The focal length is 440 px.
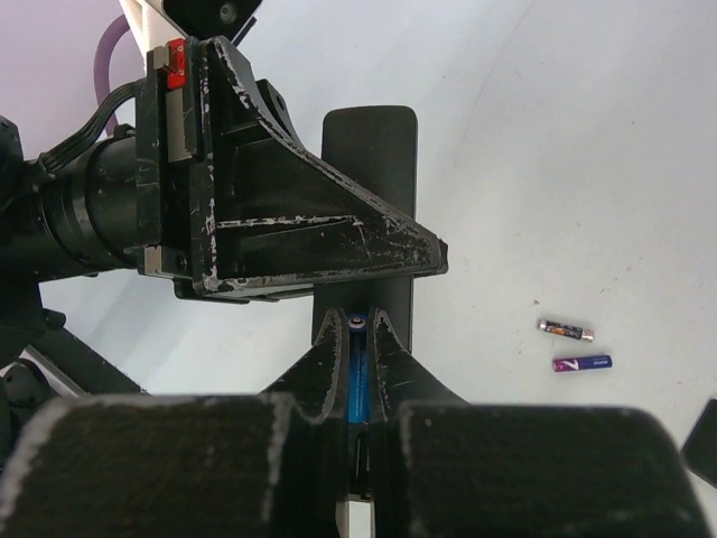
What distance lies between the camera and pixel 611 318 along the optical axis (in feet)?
1.14

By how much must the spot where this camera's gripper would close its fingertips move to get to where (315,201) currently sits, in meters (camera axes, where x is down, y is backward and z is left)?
(-0.041, 0.000, 0.015)

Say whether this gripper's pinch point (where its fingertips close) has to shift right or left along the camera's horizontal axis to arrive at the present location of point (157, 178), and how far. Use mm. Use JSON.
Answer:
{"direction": "left", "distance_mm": 71}

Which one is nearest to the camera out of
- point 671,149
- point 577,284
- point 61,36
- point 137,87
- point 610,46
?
point 137,87

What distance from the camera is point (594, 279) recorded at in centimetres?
36.2

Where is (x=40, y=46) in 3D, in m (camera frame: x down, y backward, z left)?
(-0.269, -0.517, 0.385)

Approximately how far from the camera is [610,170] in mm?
397

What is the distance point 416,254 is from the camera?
0.14 meters

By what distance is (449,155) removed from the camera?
0.44 metres

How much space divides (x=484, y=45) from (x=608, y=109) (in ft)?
0.51

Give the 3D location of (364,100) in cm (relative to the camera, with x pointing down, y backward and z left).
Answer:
(-19.1, -48.7, -0.1)

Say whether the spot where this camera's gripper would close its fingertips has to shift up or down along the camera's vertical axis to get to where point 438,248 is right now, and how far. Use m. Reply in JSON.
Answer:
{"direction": "up", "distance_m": 0.025}

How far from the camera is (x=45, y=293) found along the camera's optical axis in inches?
18.36

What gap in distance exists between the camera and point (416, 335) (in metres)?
0.37

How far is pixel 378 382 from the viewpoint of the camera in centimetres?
8.7

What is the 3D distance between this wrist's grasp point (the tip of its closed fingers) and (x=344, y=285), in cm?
1.8

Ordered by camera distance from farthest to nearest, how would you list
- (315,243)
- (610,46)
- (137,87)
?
1. (610,46)
2. (137,87)
3. (315,243)

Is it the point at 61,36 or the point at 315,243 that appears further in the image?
the point at 61,36

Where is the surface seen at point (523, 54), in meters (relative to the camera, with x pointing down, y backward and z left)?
(-0.236, -0.472, -0.174)

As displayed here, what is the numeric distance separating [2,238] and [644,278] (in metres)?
0.42

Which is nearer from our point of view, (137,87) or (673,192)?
(137,87)

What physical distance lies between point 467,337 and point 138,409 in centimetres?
34.7

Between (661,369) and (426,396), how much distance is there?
332mm

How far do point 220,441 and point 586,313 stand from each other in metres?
0.37

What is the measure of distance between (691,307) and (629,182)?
121 millimetres

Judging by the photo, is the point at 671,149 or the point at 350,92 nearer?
the point at 671,149

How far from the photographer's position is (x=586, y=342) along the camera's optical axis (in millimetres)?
344
